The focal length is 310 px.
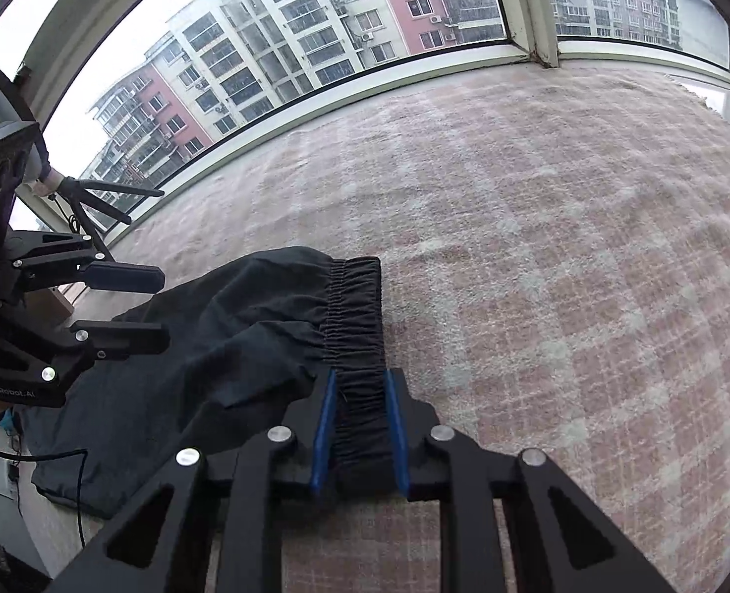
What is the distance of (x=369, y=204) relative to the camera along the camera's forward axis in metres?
0.211

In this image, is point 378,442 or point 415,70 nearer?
point 378,442

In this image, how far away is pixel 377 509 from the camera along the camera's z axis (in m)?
0.111

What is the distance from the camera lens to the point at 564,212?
149 mm

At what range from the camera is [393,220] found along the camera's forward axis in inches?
7.66

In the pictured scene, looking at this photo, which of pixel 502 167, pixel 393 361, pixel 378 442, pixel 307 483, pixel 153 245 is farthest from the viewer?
pixel 153 245

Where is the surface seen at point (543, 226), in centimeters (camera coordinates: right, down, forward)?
(10.3, -4.0, 15.1)

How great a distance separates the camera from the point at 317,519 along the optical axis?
116 mm

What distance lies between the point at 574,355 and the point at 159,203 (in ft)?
1.842

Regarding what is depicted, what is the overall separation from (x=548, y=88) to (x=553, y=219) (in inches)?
7.93

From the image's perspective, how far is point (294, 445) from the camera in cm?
7.4

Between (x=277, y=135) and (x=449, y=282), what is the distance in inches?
12.90

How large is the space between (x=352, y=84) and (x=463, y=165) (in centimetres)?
23.7

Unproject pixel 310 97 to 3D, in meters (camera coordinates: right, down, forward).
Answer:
(-0.073, -0.270, 0.348)

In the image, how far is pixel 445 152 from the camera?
212mm

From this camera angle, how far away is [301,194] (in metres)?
0.251

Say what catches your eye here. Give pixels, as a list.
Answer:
- elastic waistband [355,308]

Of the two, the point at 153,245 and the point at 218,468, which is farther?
the point at 153,245
